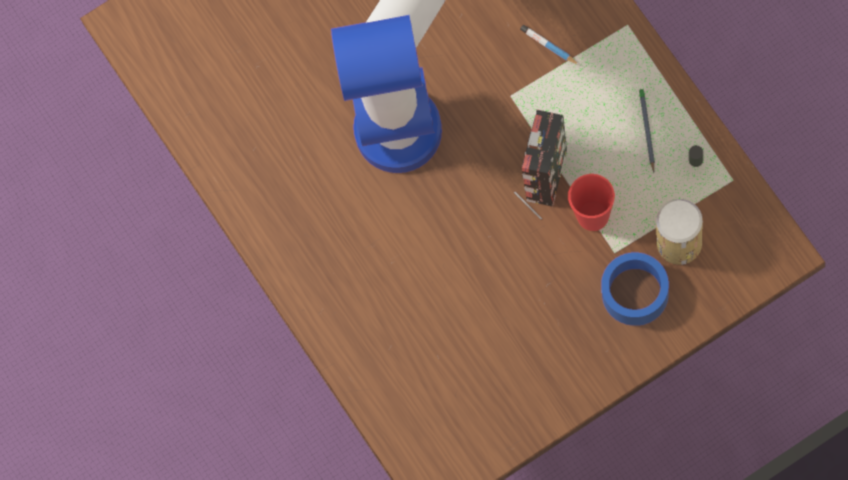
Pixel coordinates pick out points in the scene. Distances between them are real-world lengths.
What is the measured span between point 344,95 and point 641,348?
2.282 ft

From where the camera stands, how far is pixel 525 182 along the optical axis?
519.9 cm

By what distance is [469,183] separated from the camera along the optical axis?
5305 mm

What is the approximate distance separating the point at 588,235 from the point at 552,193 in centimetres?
8.7

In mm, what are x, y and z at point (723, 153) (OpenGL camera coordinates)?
(443, 128, -5291)

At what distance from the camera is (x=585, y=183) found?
5212mm

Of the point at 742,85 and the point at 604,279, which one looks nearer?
the point at 604,279

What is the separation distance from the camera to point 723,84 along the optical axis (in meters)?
6.005

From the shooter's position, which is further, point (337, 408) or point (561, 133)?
point (337, 408)

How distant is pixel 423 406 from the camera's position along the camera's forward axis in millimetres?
5213

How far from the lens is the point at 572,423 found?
519.1cm

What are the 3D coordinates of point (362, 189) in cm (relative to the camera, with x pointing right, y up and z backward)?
(-9.1, 7.5, -531.4)

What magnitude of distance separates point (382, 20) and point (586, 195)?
1.926ft

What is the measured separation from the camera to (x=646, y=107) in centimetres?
531.3

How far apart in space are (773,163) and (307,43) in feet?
3.167

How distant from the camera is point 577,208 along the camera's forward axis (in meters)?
5.255

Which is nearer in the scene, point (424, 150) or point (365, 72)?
point (365, 72)
